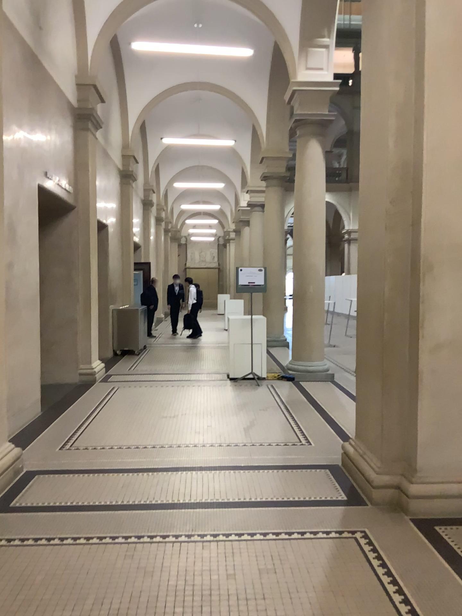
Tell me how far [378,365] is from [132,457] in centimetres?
225

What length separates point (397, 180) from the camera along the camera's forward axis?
3617mm

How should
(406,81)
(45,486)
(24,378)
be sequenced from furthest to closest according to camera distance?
(24,378) > (45,486) > (406,81)

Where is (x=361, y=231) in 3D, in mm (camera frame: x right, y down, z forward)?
(969, -520, 3785)

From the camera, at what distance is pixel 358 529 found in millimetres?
3209

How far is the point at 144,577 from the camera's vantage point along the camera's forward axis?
2705 millimetres

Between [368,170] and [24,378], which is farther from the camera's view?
[24,378]

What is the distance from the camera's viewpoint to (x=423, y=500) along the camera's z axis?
11.3ft

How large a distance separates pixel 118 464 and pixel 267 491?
1315mm

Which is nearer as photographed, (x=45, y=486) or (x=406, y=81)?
(x=406, y=81)

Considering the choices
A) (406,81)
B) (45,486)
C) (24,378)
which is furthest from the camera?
(24,378)

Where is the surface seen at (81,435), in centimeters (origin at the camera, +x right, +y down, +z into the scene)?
(-144, 131, 497)

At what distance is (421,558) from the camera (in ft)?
9.50

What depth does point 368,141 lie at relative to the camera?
12.1 feet

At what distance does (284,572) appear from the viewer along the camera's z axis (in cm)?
275

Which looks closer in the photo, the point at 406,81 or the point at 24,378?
the point at 406,81

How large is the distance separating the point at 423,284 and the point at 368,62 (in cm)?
166

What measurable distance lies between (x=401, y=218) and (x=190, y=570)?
2604mm

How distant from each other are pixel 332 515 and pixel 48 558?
1791 mm

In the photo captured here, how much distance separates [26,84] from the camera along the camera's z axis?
14.4ft

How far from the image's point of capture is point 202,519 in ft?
11.0

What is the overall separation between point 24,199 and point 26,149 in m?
0.44

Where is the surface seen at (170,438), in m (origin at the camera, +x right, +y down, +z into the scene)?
(-0.57, 1.32, 4.93)
